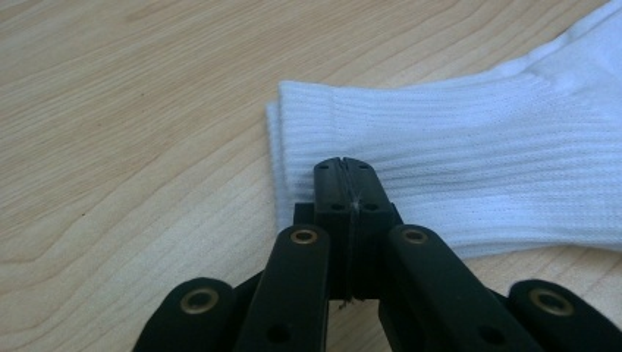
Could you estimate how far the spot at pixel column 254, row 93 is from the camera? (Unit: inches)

5.7 inches or so.

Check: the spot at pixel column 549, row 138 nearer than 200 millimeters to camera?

yes

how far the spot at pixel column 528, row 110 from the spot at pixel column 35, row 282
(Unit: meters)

0.190 meters

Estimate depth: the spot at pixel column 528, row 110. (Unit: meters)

About 0.107 meters from the camera.

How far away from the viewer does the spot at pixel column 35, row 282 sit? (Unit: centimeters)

Roughly 12.1 centimeters from the viewpoint.

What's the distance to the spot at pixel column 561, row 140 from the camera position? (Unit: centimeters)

9.7 centimeters from the camera.

